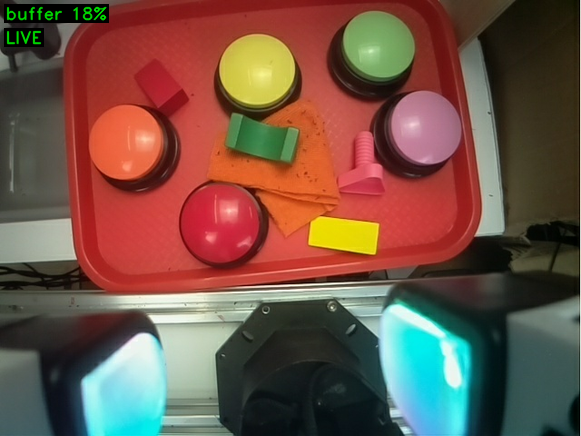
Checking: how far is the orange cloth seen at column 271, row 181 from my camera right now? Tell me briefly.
Estimated at 11.2 inches.
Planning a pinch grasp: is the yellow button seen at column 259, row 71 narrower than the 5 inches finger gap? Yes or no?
Yes
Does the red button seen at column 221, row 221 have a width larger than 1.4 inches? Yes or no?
Yes
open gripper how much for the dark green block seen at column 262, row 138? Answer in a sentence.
I'd say 1.3 inches.
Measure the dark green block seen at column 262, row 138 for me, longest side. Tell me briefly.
Estimated 2.5 inches.
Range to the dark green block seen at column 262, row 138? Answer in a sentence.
That's 11.0 inches.
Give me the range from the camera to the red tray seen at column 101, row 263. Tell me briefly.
Somewhere near 11.3 inches.
